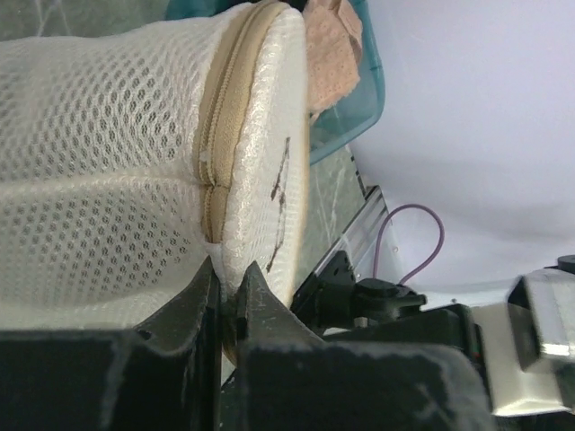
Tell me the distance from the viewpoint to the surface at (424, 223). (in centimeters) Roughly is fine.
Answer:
76 cm
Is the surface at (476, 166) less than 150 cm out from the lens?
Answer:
yes
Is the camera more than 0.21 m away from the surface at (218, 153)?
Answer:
no
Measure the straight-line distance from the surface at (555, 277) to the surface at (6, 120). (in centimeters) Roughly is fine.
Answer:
26 cm
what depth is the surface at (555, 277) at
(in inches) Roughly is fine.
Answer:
8 in
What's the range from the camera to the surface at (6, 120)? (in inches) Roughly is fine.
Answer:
5 in
